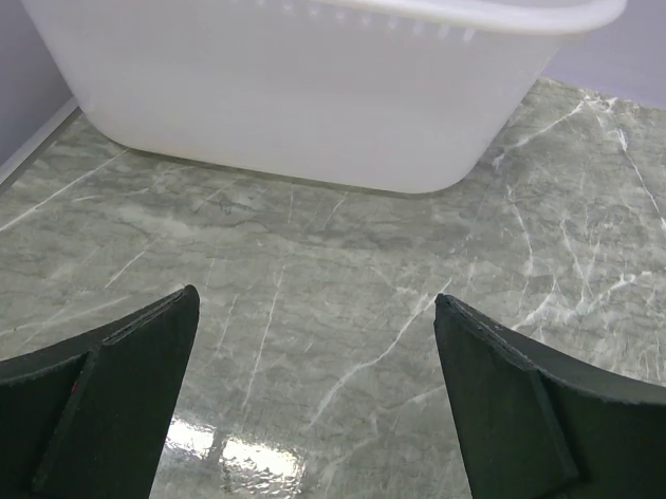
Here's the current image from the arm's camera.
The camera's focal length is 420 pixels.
Of point (511, 37) and point (309, 383), the one with the larger depth is point (309, 383).
The range from the camera to point (407, 55) is 0.19 meters.
Relative to the camera, point (581, 391) sits at a depth of 0.07 meters.
Relative to the camera, point (306, 121) sits at a depth of 0.24 meters.
Point (511, 37) and point (407, 55) are 0.04 meters apart.
Looking through the camera, point (188, 257) is about 0.25 meters away.
Seen from the camera, point (248, 218) lies at a depth of 0.28 meters.
